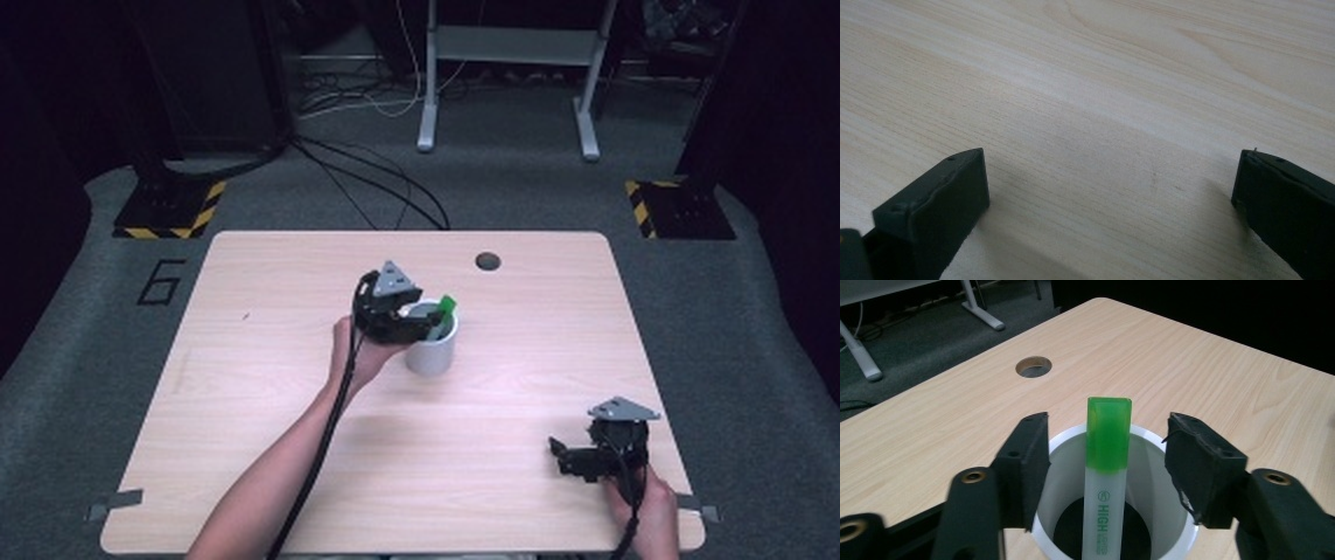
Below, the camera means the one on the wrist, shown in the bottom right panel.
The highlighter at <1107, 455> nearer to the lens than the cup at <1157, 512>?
Yes.

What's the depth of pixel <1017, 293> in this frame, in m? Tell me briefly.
Depth: 2.115 m.

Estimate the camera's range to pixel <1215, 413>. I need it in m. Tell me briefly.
The depth is 0.291 m.

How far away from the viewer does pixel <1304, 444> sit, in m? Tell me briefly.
It's roughly 0.263 m from the lens.

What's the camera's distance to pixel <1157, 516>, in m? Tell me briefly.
Depth: 0.174 m.

